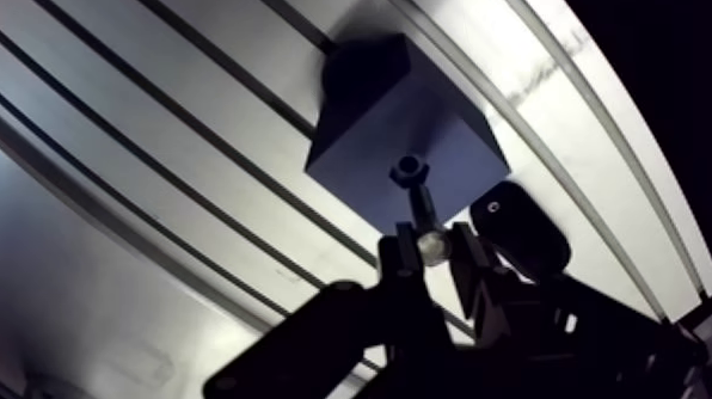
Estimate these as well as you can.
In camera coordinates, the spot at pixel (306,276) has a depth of 0.370 m.
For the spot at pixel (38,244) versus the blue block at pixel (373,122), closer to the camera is the blue block at pixel (373,122).
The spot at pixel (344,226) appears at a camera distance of 0.334 m.
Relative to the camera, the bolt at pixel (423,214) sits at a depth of 0.185 m.
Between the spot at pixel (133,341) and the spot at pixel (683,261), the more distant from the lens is the spot at pixel (133,341).
